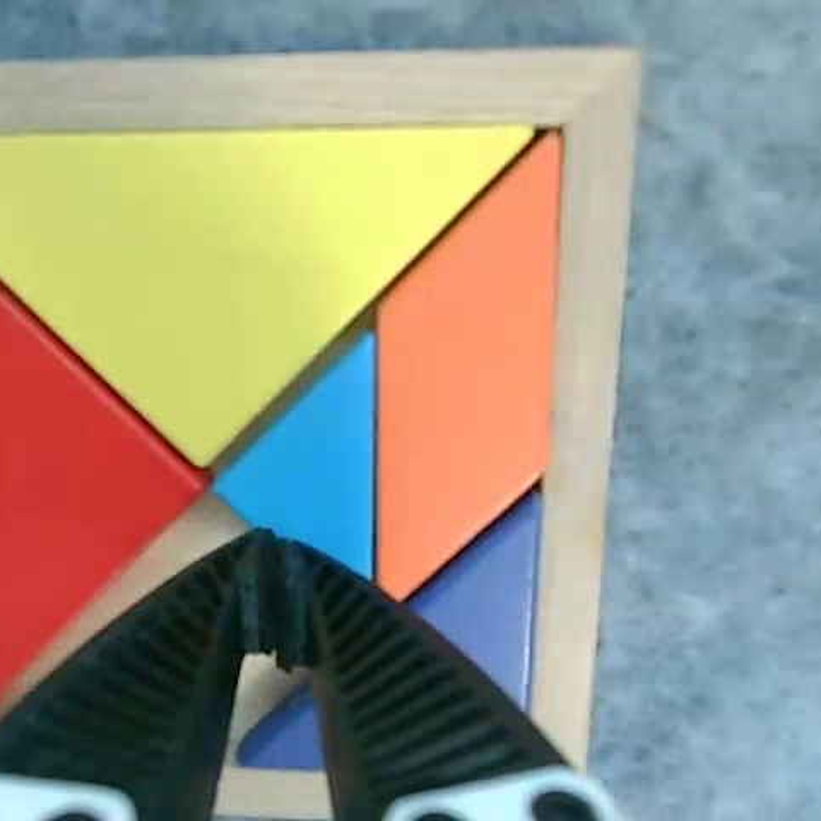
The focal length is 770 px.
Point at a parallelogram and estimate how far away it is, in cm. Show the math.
Pixel: (467, 360)
Edges: (377, 360), (552, 368)
Apparent size = sqrt((552 - 377)^2 + (368 - 360)^2) = 175 px
True size: about 2.6 cm
Distance from the camera = focal length * true size / apparent size = 770 * 2.6 / 175 = 11.4 cm
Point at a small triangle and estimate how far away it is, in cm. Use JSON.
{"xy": [317, 464], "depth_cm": 11.8}
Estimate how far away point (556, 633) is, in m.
0.122
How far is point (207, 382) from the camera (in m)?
0.116
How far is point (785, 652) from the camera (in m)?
0.126
